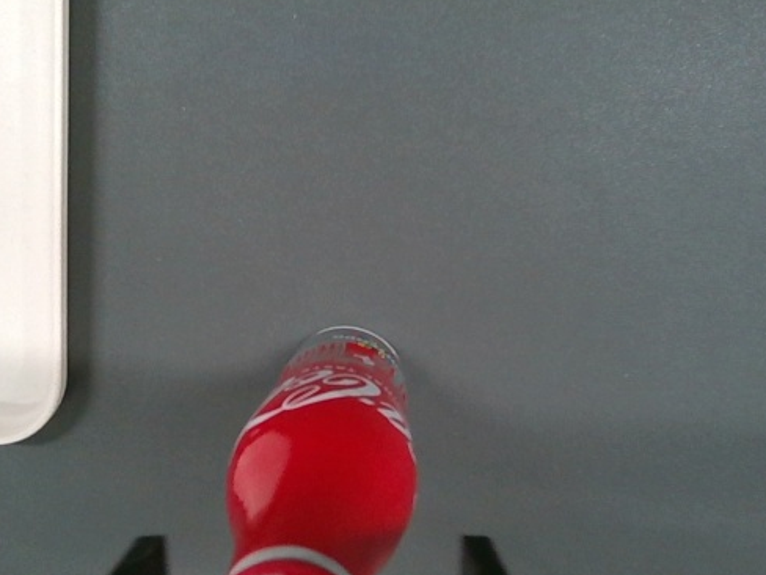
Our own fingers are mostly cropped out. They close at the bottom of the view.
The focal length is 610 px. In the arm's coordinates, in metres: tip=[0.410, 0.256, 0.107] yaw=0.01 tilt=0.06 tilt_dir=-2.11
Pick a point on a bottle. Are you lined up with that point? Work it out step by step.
Bottle: pixel (322, 481)
Spot straight below the gripper: (333, 415)
Error right in the picture ~ 0.005 m
Error up in the picture ~ 0.024 m, ignoring height (the point only appears below the landing spot because of the viewpoint)
Picture right, in the arm's axes = (cos(yaw), sin(yaw)) = (cos(0.01), sin(0.01)) = (1.000, 0.010)
Picture up, in the arm's axes = (-sin(yaw), cos(yaw)) = (-0.010, 1.000)
Move = error right * picture right + error up * picture up = 0.005 * (1.000, 0.010) + 0.024 * (-0.010, 1.000) = (0.005, 0.024) m
Target = tip + move = (0.410, 0.256) + (0.005, 0.024) = (0.415, 0.280) m
Distance to move = sqrt(0.005**2 + 0.024**2) = 0.025 m
Lined up (within 0.02 m)? 0.025 >= 0.02, so no
